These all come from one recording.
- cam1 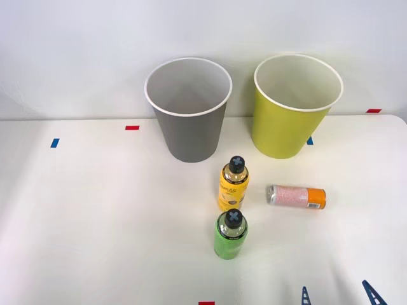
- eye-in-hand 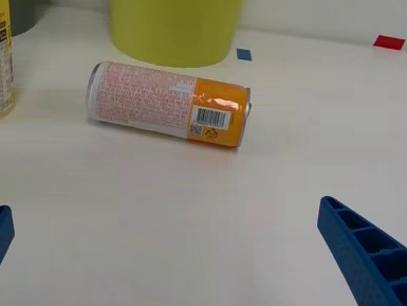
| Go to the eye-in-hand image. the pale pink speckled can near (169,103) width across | 53 mm |
